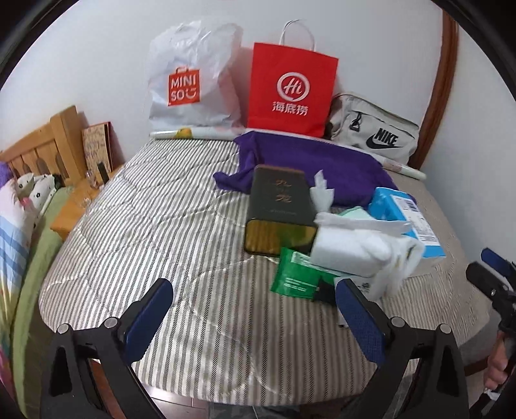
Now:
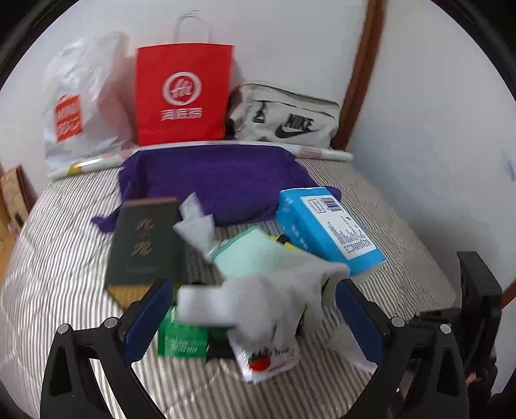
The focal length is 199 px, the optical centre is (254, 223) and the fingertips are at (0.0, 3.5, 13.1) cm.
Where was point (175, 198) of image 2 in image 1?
[303, 172]
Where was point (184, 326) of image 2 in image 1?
[301, 266]
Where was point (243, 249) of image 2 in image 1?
[357, 217]
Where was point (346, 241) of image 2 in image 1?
[421, 233]
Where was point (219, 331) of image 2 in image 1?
[329, 276]
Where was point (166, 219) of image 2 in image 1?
[300, 184]
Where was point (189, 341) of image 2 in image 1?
[301, 281]
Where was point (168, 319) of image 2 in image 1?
[288, 259]
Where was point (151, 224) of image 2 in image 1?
[288, 184]
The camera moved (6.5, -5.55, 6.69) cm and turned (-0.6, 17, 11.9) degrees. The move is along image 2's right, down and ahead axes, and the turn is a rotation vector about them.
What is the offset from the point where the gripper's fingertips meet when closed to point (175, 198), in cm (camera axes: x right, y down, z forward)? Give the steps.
In image 1: (303, 172)
Lens distortion: too large to triangulate
Depth by eye: about 22.8 cm
Right of the camera: about -9.7 cm
Down from the camera: about -3.0 cm
Offset = (right, down, depth) - fingertips = (-9.7, -3.0, 22.8) - (0.0, 3.5, 13.1) = (-9.7, -6.5, 9.7) cm
Between the fingers? no
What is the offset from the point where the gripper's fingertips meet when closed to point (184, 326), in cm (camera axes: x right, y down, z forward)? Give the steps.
In image 1: (301, 266)
Lens distortion: too large to triangulate
Depth by eye: about 16.7 cm
Right of the camera: about -6.9 cm
Down from the camera: about 10.1 cm
Offset = (right, down, depth) - fingertips = (-6.9, 10.1, 16.7) - (0.0, 3.5, 13.1) = (-6.9, 6.6, 3.6) cm
Between the fingers? no
